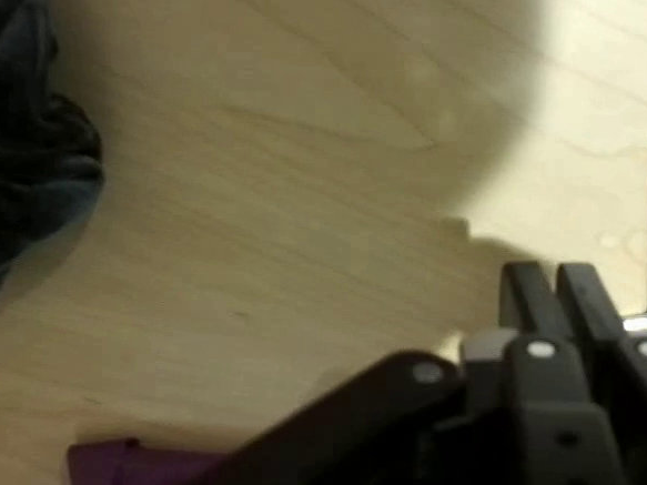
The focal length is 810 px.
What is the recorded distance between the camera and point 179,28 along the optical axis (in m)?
0.21

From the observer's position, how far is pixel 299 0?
0.20 metres

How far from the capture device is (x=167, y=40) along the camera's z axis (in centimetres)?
20.8

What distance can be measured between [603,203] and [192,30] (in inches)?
4.66

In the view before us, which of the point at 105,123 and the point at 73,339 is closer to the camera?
the point at 105,123

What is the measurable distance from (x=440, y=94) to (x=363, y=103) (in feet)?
0.07

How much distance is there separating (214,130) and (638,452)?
137mm

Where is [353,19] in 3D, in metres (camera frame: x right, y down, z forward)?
(0.008, -0.056, 0.203)

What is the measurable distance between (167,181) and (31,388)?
82 millimetres

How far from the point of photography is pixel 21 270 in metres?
0.24

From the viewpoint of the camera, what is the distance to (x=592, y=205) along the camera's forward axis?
0.724 feet

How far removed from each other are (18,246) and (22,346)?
0.182 feet

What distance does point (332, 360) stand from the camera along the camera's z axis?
0.25 metres

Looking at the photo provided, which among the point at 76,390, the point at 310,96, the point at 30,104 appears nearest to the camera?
the point at 30,104

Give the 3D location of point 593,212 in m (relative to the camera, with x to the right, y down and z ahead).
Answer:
(0.075, -0.008, 0.221)

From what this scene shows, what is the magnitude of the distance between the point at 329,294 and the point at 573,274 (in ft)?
0.29

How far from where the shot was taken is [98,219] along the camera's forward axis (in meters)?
0.23

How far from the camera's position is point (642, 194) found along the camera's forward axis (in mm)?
218

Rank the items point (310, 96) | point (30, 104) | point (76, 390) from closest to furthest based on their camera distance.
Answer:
point (30, 104) → point (310, 96) → point (76, 390)

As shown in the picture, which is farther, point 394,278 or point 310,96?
point 394,278

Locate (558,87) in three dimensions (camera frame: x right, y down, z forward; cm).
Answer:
(6.1, -4.1, 20.7)

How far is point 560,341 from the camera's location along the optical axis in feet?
0.43
